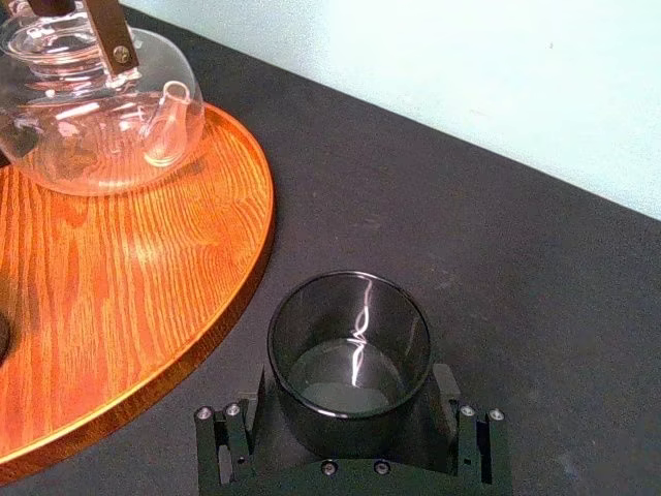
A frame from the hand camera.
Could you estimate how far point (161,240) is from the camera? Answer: Estimated at 26.8 cm.
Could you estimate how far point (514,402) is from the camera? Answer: Estimated at 20.1 cm.
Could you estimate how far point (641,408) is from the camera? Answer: Estimated at 19.9 cm.
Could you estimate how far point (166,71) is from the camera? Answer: Estimated at 27.3 cm.
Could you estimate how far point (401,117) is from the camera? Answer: Estimated at 37.8 cm.
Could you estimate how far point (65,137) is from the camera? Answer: Estimated at 25.6 cm.
